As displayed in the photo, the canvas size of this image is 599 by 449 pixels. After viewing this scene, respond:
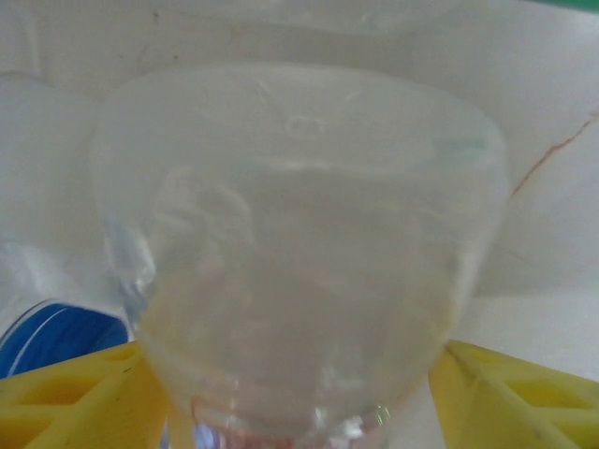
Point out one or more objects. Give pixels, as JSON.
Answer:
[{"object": "clear bottle", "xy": [299, 206]}]

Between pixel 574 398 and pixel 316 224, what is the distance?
0.06m

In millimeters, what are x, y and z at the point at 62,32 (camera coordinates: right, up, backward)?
(-55, 45, -85)

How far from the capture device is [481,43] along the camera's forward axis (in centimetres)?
7.6

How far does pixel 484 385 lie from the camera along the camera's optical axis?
6.9cm

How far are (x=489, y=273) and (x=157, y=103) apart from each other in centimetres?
9.8

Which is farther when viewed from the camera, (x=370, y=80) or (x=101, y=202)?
(x=101, y=202)

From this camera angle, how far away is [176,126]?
0.09m

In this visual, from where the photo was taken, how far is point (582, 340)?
0.11 metres

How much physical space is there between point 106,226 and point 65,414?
0.06 m

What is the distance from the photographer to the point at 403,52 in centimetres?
7.9

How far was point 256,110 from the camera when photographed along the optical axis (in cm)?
8.8

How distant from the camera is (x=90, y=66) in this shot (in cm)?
8.8

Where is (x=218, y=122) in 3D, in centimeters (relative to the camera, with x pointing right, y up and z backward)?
(-1.9, 2.5, -9.0)

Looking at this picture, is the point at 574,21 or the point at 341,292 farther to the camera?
the point at 341,292

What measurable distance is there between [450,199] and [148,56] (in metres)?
0.08

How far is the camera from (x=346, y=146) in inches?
3.48
